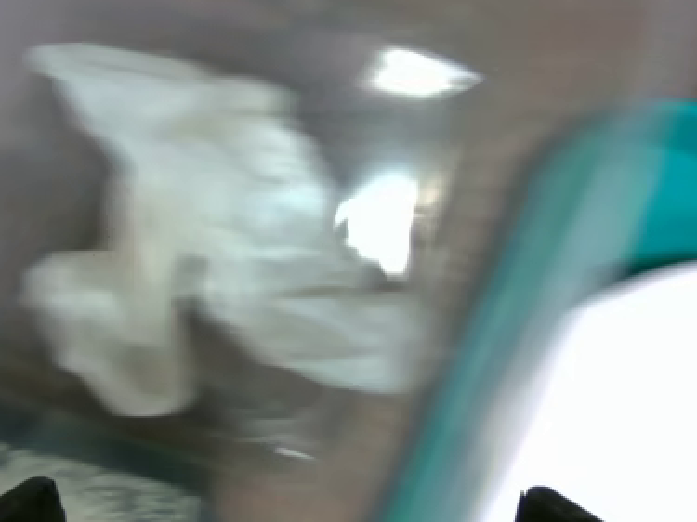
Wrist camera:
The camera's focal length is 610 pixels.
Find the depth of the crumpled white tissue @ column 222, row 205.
22.4 centimetres or so.
